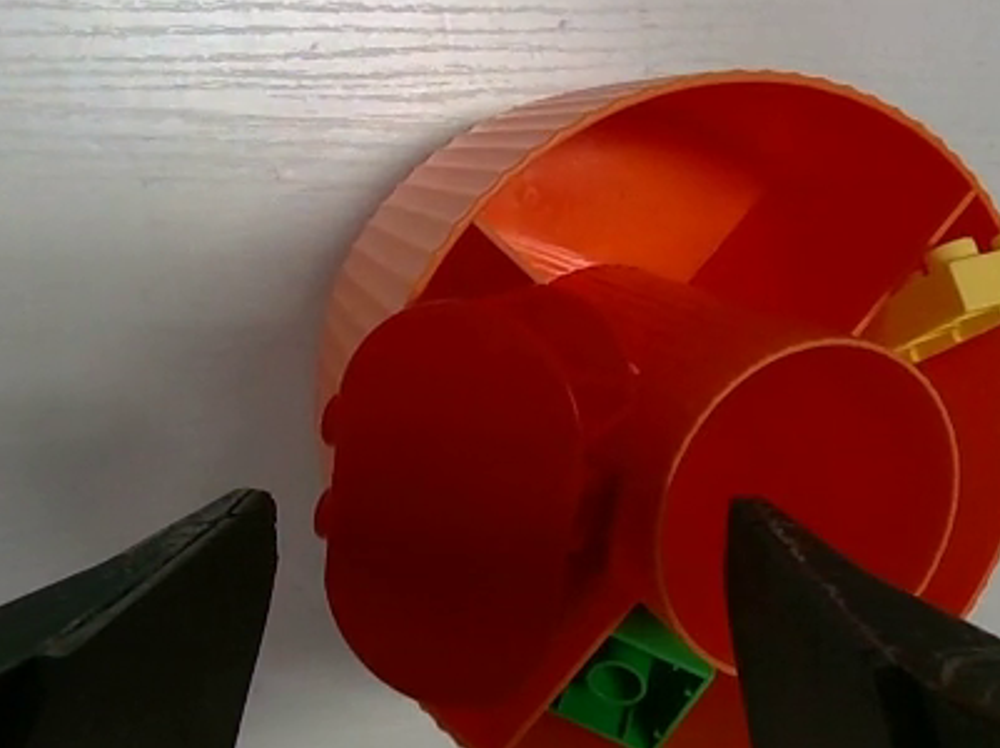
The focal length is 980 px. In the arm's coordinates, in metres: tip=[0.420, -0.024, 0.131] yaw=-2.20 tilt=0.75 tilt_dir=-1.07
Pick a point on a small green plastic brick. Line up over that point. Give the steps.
Small green plastic brick: at (644, 679)
Where the gripper would land: (494, 513)
Gap right in the image ≈ 0.045 m
Gap up in the image ≈ -0.053 m
Image right, in the arm's axes = (cos(yaw), sin(yaw)) = (cos(-2.20), sin(-2.20)) = (-0.589, -0.808)
Image up, in the arm's axes = (-sin(yaw), cos(yaw)) = (0.808, -0.589)
Move = gap right · image right + gap up · image up = 0.045 · (-0.589, -0.808) + (-0.053) · (0.808, -0.589) = (-0.069, -0.005) m
Target = tip + move = (0.420, -0.024) + (-0.069, -0.005) = (0.351, -0.029) m
Length of the move = √((-0.069)² + (-0.005)²) = 0.069 m
Lined up already (within 0.02 m)? 0.069 ≥ 0.02, so no
